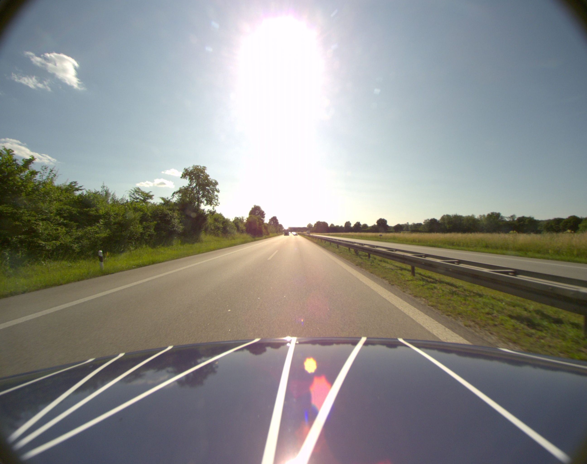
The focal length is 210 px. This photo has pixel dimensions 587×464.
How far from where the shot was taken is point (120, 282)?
299 inches

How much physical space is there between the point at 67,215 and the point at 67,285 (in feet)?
25.5

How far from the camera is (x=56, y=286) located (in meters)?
6.87

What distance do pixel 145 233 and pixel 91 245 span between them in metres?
4.63

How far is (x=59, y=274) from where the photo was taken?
9.20 meters

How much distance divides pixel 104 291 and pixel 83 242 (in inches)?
332

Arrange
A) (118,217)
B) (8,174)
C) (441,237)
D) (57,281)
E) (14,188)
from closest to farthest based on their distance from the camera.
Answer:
(57,281) < (8,174) < (14,188) < (118,217) < (441,237)

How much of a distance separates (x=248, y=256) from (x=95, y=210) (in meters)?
10.4

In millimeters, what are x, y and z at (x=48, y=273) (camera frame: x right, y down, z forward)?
(-11103, 1761, 9310)

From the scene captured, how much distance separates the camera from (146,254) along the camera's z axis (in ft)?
50.9

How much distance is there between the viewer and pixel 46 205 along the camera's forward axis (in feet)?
36.8

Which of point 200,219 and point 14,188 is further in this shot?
point 200,219

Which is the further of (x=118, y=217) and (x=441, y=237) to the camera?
(x=441, y=237)

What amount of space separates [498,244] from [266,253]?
22952 millimetres

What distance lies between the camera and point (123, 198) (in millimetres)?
20850

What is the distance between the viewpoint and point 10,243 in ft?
31.3

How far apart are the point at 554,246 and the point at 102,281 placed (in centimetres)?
2852

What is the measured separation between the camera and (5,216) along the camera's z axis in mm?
9212

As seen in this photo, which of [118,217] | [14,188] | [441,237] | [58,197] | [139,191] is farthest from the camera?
[441,237]

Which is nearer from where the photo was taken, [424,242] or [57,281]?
[57,281]

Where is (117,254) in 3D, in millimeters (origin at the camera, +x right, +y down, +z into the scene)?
(-11616, 1348, 13493)

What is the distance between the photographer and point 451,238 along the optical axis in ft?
85.7

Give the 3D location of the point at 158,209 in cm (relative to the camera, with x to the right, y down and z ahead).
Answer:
(-1307, -243, 1978)
